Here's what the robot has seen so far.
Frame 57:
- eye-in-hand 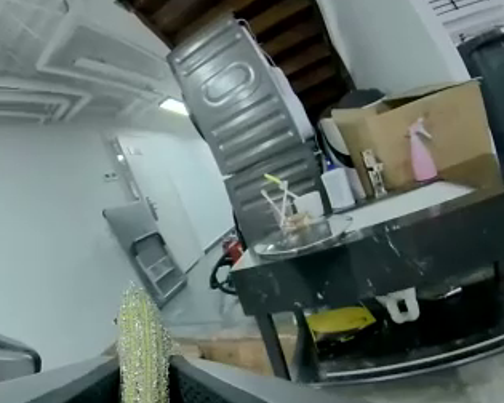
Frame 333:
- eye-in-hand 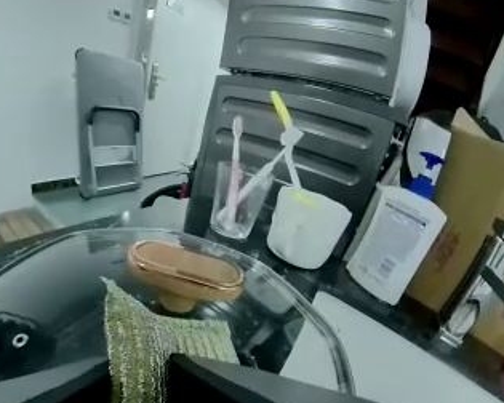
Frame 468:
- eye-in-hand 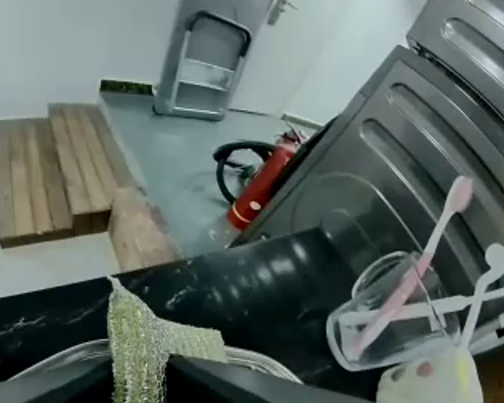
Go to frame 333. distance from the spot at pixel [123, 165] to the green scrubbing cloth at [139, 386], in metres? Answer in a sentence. The estimated distance from the green scrubbing cloth at [139, 386] to the spot at pixel [123, 165] is 2.07 meters.
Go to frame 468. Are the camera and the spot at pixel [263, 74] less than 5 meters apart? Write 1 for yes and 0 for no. 1
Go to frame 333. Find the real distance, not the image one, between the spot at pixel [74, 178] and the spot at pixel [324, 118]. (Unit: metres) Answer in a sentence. The vector from the spot at pixel [74, 178] to the spot at pixel [324, 118] has a length of 1.91 meters.
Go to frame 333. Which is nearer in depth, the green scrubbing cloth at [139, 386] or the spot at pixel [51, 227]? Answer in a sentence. Comparing the green scrubbing cloth at [139, 386] and the spot at pixel [51, 227], the smaller distance from the camera belongs to the green scrubbing cloth at [139, 386].
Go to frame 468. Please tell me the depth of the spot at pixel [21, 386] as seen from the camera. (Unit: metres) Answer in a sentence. Relative to the camera, the spot at pixel [21, 386] sits at a depth of 0.04 meters.
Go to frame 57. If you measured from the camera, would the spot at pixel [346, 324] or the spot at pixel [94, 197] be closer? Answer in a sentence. Between the spot at pixel [94, 197] and the spot at pixel [346, 324], the nearer to the camera turns out to be the spot at pixel [346, 324].
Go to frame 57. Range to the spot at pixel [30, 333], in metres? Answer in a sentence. Looking through the camera, the spot at pixel [30, 333] is about 1.04 meters away.
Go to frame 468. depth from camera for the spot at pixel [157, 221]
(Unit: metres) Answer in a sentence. The depth of the spot at pixel [157, 221] is 0.93 meters.
